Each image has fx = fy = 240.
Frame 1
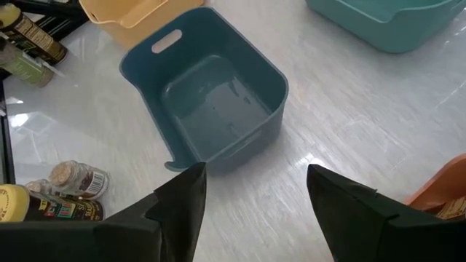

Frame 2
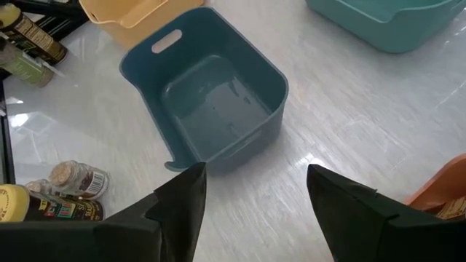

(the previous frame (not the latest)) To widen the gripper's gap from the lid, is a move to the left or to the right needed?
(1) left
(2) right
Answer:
2
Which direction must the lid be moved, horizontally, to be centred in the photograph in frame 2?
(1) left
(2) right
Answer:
2
